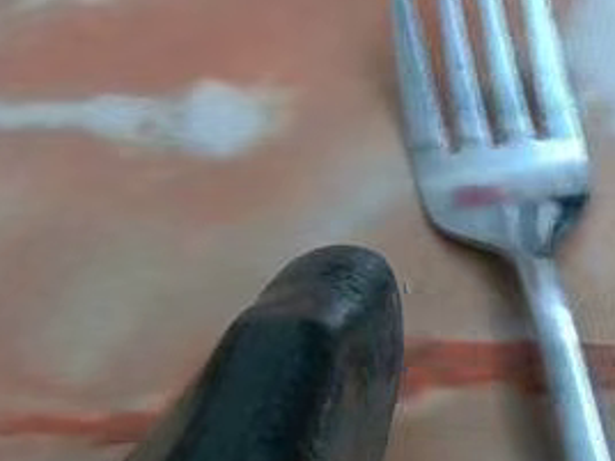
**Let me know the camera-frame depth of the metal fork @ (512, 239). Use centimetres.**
11.2 cm

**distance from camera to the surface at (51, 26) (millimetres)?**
166 mm

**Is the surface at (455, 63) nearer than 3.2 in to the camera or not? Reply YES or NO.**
NO

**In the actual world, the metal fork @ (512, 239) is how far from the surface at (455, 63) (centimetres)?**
3.6 cm

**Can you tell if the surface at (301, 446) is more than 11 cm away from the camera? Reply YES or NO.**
NO

